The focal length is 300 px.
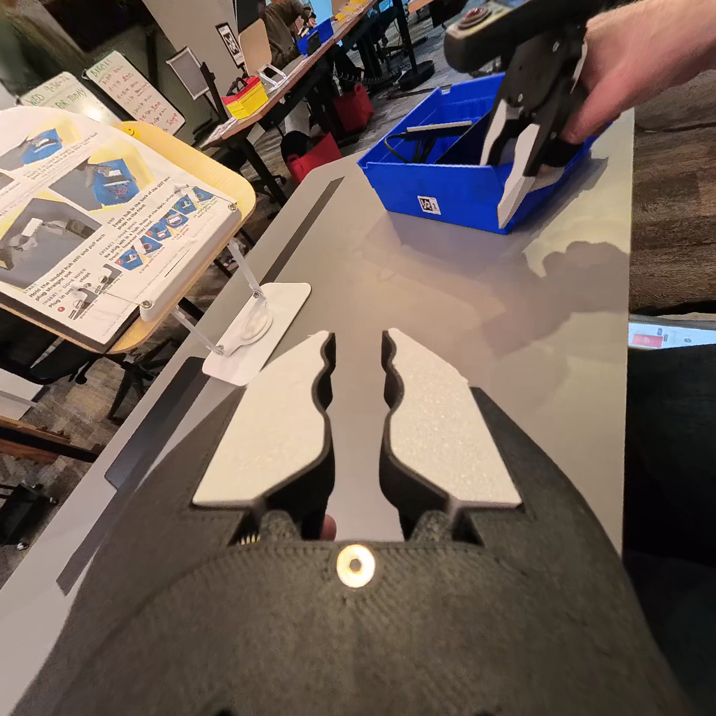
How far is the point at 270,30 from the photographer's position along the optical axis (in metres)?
2.945

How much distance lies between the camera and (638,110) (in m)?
1.435

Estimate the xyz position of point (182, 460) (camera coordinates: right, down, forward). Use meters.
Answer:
(-0.041, 0.024, 0.071)

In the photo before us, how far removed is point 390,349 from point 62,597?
61.3 cm

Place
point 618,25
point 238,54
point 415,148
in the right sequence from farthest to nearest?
point 238,54
point 415,148
point 618,25

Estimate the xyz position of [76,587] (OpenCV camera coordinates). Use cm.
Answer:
(-38.7, 31.6, 41.3)

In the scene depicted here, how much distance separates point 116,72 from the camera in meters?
1.303

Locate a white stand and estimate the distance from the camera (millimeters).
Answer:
(256,329), 547 millimeters

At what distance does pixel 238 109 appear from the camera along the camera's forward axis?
6.841 ft

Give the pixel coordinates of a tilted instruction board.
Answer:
(97, 217)

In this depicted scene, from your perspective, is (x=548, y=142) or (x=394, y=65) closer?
(x=548, y=142)

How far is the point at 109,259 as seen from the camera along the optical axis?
394mm

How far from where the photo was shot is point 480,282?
387 millimetres

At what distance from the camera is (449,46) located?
241 millimetres

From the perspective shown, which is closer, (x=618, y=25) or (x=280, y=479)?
(x=280, y=479)

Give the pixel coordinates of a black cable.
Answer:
(403, 149)

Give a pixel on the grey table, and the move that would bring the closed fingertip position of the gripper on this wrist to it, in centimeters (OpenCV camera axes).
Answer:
(445, 310), offset (11.3, -5.1, 24.4)

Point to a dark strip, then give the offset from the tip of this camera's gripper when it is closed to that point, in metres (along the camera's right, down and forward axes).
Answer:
(302, 228), offset (-0.135, -0.302, 0.584)

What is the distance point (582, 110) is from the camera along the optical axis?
0.266 metres

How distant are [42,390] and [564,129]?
4.367 m

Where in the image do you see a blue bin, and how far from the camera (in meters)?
(457,182), 0.392 meters

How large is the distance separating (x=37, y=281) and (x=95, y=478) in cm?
36.4

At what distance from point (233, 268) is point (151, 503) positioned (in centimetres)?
290.0
